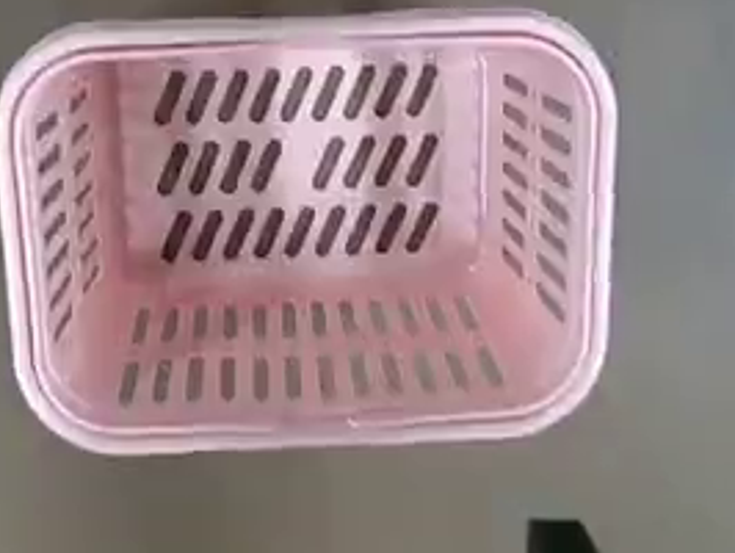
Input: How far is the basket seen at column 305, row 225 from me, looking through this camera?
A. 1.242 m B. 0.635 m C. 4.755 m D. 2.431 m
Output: B
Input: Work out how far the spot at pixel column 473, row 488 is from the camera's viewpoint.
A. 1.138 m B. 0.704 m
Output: B
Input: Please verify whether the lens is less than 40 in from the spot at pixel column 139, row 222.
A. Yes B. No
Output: A
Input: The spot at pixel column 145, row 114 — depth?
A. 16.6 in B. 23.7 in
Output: B
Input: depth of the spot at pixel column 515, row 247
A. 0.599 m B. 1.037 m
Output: A
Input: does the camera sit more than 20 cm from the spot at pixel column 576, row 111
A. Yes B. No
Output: A
